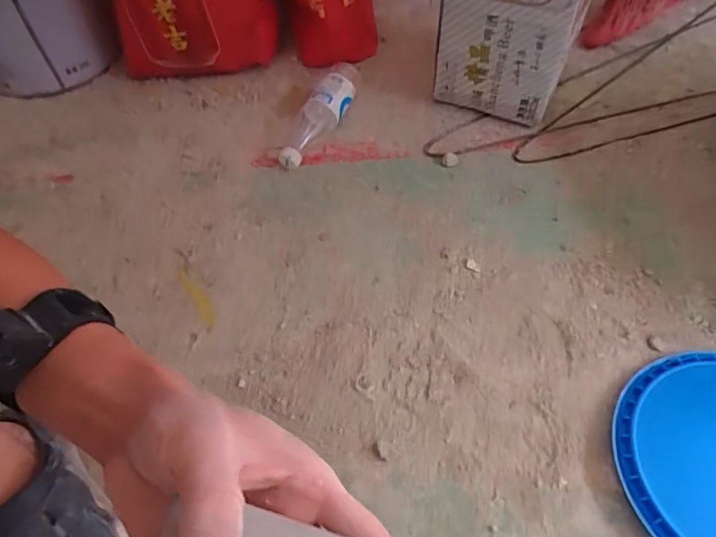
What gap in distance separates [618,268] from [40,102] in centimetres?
99.8

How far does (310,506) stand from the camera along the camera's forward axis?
249 mm

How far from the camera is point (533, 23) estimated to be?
2.292 ft

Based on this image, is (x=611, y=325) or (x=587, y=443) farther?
(x=611, y=325)

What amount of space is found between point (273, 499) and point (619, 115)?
0.81 metres

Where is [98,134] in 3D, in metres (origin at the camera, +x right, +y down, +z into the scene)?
(-0.443, -0.229, 0.892)

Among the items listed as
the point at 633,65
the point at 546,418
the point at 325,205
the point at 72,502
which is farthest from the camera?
the point at 633,65

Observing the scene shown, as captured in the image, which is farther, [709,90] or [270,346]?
[709,90]

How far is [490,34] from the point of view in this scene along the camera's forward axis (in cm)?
73.0

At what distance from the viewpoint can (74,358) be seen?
0.30 m

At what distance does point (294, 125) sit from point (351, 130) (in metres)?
0.10

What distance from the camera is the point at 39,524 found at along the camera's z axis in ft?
1.60

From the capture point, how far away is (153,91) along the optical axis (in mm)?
940

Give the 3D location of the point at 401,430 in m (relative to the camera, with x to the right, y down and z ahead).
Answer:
(0.048, 0.180, 0.581)

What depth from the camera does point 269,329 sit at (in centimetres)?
66.6

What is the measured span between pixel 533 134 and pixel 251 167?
0.45m

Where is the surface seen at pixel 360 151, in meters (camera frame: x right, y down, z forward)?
(0.005, -0.184, 0.822)

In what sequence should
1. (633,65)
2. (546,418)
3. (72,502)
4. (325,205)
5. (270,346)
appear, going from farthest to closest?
(633,65) > (325,205) > (270,346) > (546,418) > (72,502)

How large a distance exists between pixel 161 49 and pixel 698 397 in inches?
36.14

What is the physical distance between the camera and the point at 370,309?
65.9 cm

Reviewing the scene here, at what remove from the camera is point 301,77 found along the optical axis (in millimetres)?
942

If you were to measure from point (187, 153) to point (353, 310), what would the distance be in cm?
40.1

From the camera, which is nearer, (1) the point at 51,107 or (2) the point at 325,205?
(2) the point at 325,205
